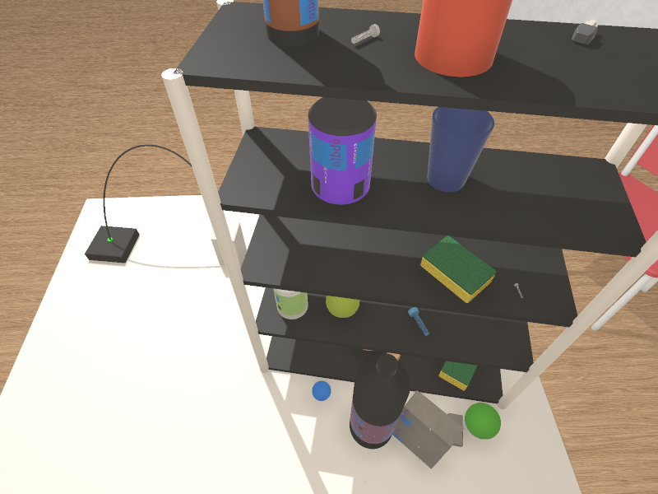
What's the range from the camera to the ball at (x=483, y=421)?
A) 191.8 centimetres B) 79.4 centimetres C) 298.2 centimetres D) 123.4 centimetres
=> B)
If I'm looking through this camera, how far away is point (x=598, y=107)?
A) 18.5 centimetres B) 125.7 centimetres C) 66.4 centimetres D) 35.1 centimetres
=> D)
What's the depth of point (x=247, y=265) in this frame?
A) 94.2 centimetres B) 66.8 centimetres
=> B)
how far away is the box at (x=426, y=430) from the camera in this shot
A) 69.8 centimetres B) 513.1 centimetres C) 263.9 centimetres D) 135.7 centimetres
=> A)
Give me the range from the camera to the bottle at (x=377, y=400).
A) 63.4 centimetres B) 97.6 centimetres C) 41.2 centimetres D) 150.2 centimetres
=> A)
